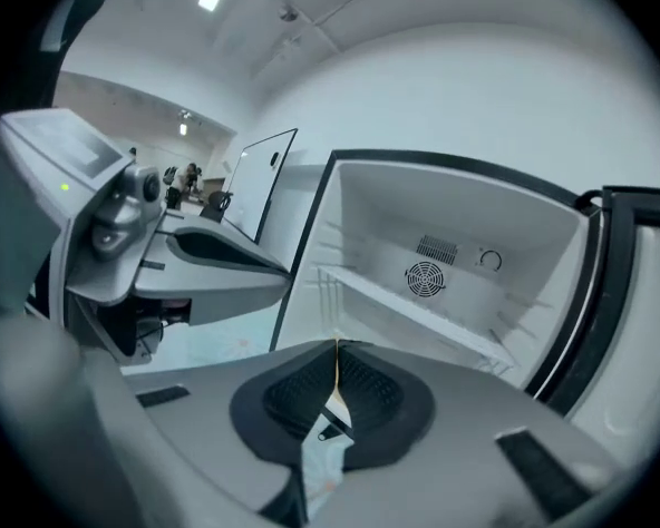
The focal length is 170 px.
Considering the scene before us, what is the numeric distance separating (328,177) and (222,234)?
0.215m

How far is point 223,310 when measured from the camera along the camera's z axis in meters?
0.097

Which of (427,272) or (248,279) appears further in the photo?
(427,272)

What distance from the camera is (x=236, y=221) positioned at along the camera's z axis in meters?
1.492

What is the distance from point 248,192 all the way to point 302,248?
1.444 meters

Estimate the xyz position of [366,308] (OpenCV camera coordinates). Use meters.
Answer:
(0.096, 0.118, 0.436)

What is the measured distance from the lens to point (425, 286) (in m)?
0.340

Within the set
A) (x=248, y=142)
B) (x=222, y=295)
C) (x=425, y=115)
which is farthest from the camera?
(x=248, y=142)

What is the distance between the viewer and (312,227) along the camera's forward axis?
11.70 inches

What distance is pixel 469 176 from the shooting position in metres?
0.144

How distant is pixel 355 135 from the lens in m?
0.869

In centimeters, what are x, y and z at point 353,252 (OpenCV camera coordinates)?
(5.8, -2.8, 40.2)

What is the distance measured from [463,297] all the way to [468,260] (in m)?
0.080

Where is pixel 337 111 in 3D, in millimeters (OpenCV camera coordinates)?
(43, -1134, 988)

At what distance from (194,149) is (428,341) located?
4560 mm

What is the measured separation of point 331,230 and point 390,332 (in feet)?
0.966

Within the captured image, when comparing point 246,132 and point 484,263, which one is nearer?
point 484,263

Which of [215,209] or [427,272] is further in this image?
[215,209]

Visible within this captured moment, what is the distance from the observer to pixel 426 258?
34.2 centimetres

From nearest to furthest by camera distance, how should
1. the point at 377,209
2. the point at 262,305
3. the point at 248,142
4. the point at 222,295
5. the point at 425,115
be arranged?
the point at 222,295 < the point at 262,305 < the point at 377,209 < the point at 425,115 < the point at 248,142

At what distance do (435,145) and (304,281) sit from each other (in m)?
0.763

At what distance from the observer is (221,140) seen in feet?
8.838

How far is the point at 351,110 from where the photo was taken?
898mm
